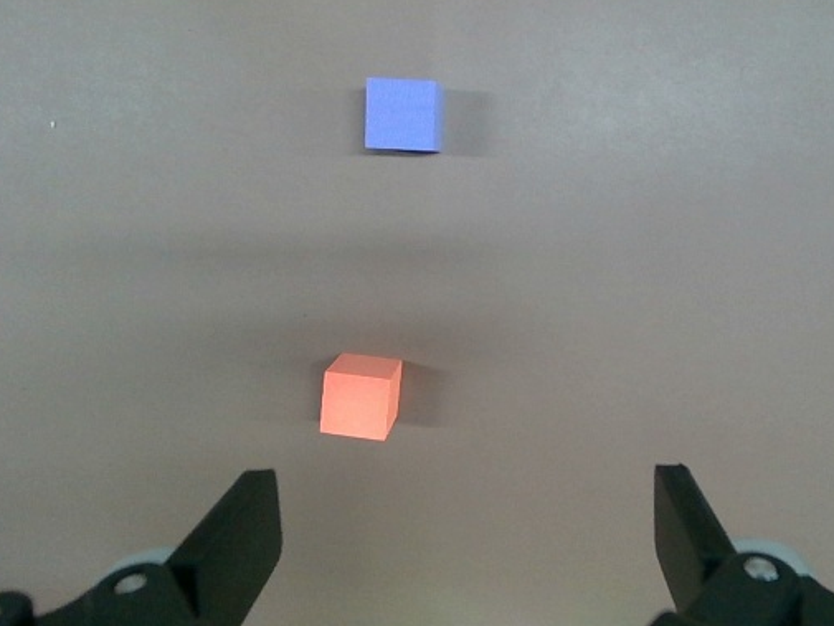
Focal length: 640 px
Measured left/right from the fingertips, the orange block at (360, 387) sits 4.8 inches left.
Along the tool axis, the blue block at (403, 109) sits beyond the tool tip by 15.8 inches.
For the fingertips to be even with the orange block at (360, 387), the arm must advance 16.1 inches.
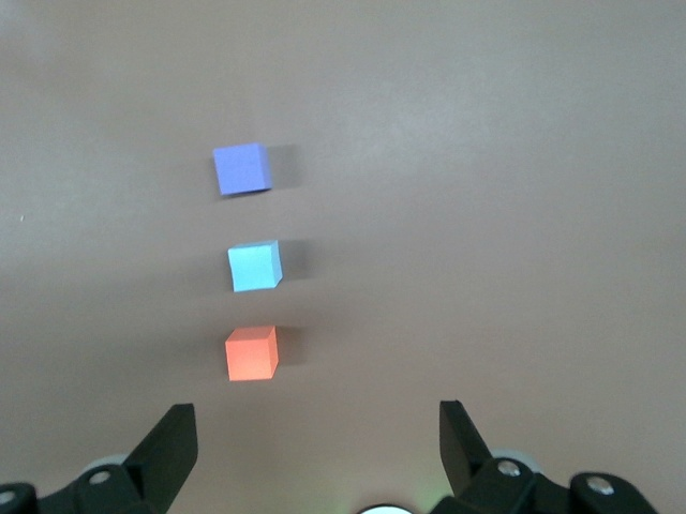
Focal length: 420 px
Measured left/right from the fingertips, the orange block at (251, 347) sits 4.7 inches left.
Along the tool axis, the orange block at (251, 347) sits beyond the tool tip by 16.3 inches.
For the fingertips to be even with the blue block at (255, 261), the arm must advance 15.9 inches.
